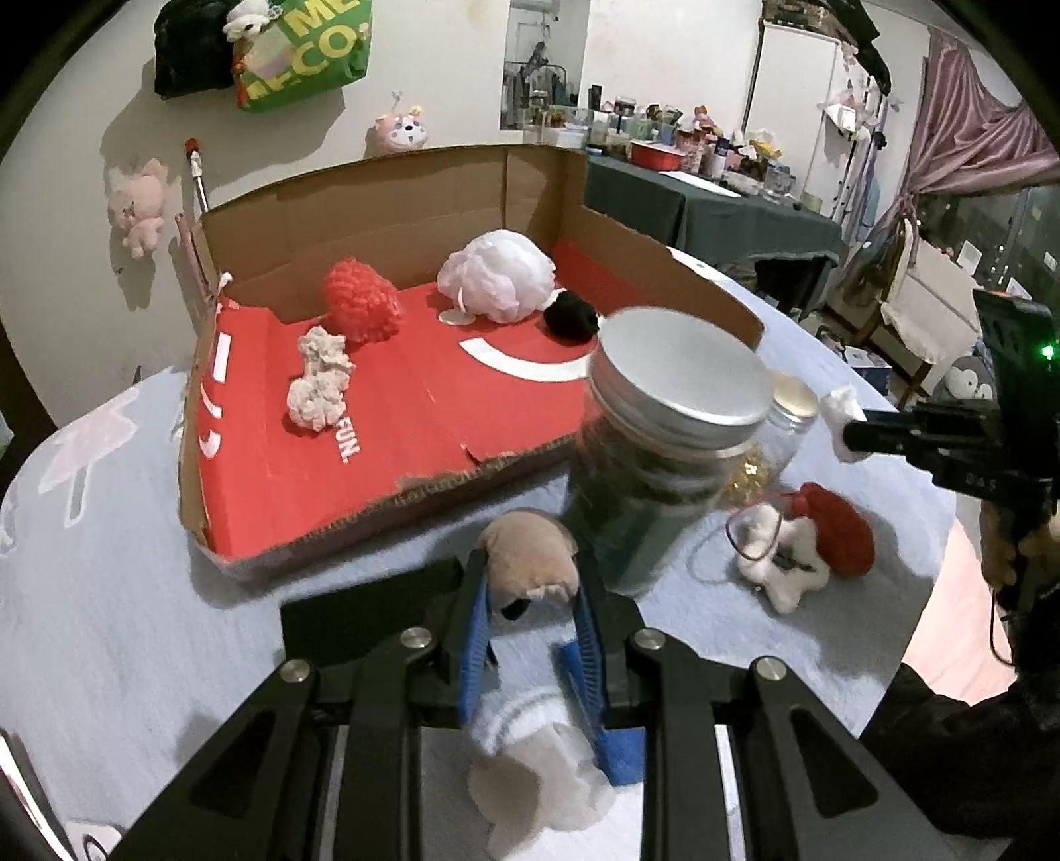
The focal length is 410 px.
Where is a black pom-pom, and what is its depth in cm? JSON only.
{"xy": [569, 316], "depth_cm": 30.2}
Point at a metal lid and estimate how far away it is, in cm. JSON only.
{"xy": [687, 370], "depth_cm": 10.5}
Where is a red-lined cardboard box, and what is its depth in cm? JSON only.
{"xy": [411, 411], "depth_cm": 25.3}
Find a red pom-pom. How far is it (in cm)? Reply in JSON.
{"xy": [361, 307], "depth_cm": 26.9}
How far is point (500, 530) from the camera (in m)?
0.133
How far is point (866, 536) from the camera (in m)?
0.187
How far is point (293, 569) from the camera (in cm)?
18.0
